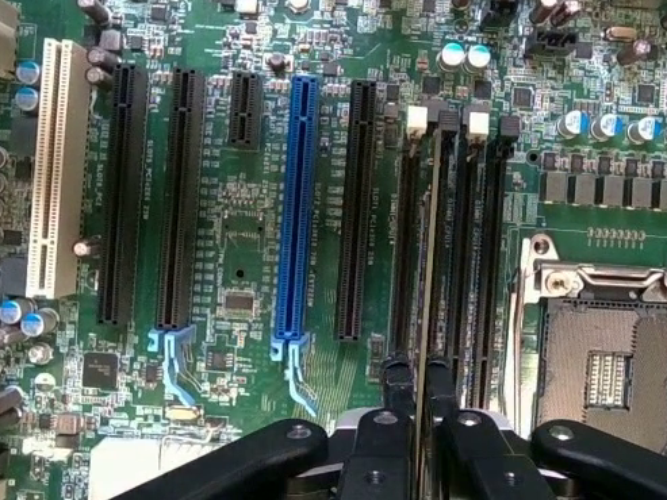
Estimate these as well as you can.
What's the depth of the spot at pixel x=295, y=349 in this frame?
178 millimetres
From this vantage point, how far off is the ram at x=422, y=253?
187 millimetres
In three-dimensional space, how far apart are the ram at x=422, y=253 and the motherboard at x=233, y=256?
68 millimetres
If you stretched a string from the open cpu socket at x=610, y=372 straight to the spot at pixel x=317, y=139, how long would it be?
136 millimetres
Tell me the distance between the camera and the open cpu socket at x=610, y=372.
188 millimetres
